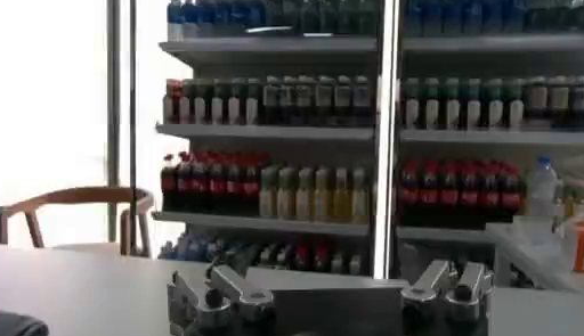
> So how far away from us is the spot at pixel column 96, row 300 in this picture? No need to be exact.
0.57 metres
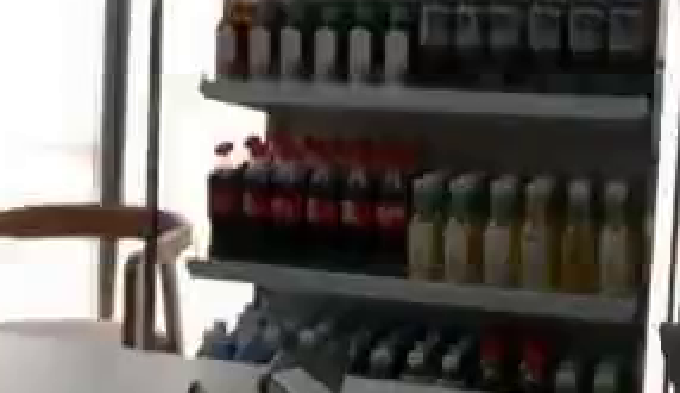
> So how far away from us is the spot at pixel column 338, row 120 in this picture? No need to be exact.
1.87 metres
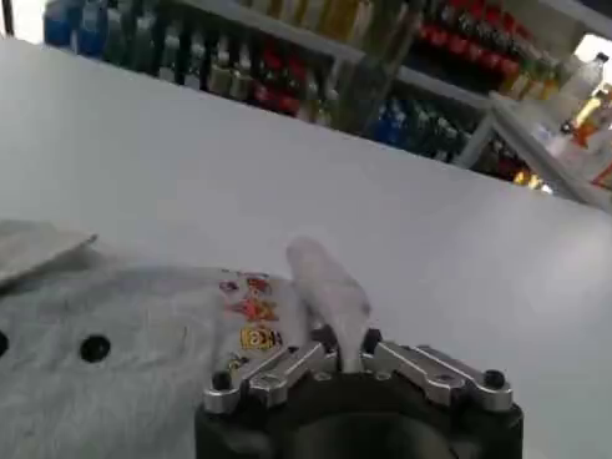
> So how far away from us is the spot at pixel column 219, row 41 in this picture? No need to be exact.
1.29 metres
